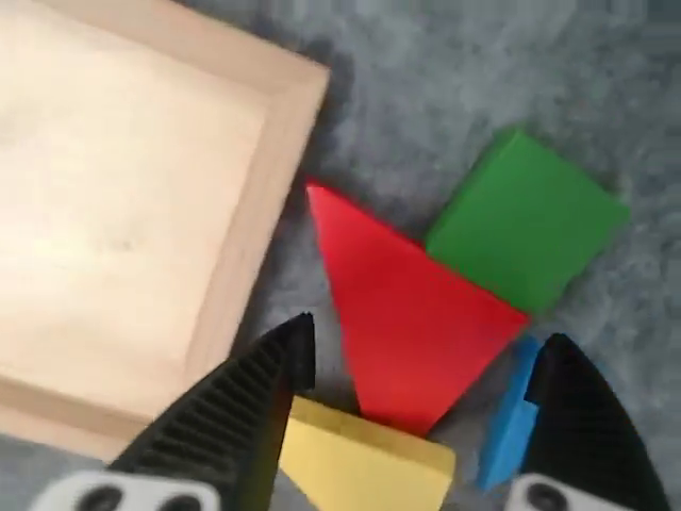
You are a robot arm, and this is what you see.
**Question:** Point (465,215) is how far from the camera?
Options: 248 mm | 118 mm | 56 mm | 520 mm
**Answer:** 118 mm

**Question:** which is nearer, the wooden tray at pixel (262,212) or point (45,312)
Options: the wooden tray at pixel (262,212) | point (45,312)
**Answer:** the wooden tray at pixel (262,212)

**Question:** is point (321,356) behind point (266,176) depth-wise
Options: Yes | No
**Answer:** Yes

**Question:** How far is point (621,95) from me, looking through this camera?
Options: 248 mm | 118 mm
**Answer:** 118 mm

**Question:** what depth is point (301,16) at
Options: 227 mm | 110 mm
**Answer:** 110 mm

